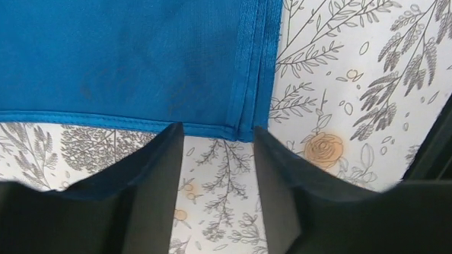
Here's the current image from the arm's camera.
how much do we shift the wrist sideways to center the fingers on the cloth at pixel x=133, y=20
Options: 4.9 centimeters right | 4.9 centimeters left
4.9 centimeters left
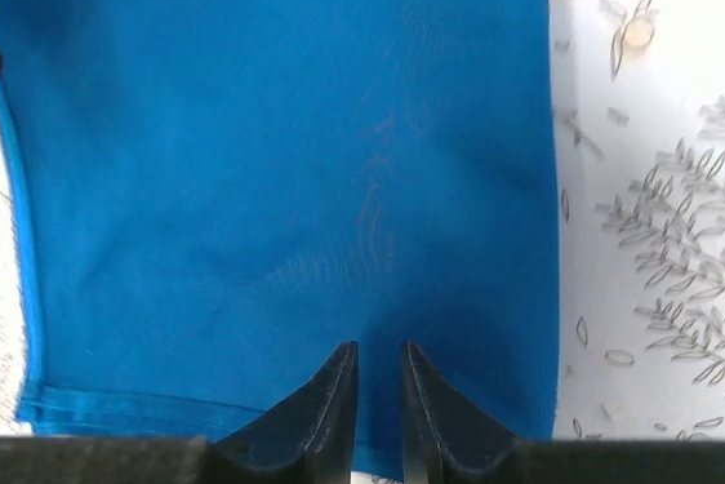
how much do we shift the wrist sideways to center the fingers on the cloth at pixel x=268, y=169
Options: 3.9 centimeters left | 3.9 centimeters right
3.9 centimeters left
